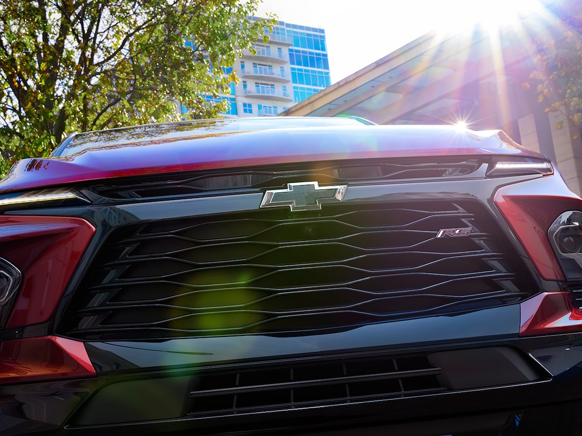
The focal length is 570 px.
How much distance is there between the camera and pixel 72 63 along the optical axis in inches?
378

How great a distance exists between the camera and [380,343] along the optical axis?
58.7 inches

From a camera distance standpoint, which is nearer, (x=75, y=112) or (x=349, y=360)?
(x=349, y=360)

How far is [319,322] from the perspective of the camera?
5.05ft

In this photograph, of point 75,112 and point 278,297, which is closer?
point 278,297

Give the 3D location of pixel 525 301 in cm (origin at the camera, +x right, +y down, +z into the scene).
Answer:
(66, 24, 159)

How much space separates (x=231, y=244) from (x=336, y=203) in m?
0.32

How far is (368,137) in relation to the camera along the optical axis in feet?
6.10

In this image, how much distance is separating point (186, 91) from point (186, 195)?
31.1 feet

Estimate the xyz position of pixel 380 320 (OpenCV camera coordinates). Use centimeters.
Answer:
(24, 28, 154)

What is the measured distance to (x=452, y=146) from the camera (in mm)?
1770

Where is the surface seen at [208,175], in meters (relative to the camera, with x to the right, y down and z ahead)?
(-0.24, -0.12, 1.62)

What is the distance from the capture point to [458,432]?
5.12ft

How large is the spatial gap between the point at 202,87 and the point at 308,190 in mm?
9949

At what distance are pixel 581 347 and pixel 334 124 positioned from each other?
71.4 inches

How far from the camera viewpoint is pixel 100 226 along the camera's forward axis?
1.52 m

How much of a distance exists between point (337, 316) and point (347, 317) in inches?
1.0

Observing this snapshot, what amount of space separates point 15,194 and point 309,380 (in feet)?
3.16

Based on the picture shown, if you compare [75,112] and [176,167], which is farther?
[75,112]

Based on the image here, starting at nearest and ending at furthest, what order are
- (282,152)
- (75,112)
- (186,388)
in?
(186,388) < (282,152) < (75,112)

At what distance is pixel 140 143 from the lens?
2.06 metres

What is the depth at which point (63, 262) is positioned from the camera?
1474mm

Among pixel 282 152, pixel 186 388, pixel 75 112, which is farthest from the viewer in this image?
pixel 75 112
